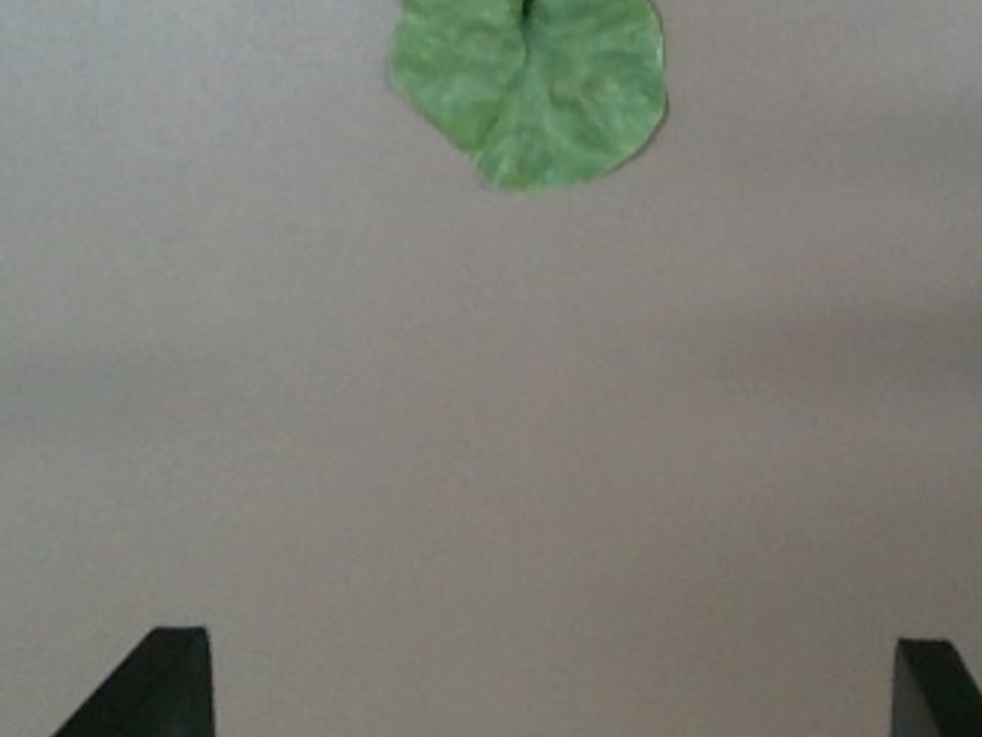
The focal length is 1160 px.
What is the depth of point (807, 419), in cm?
50.8
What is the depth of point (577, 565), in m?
0.518
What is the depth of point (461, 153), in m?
0.486
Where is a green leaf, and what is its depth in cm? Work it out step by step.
Location: (529, 43)
Edge pixels: (400, 20), (654, 16)
Apparent size = √((654 − 400)² + (20 − 16)²) = 254 px
Real size ≈ 10.4 cm
Depth = focal length × real size ÷ apparent size = 1160 × 10.4 ÷ 254 = 47.5 cm
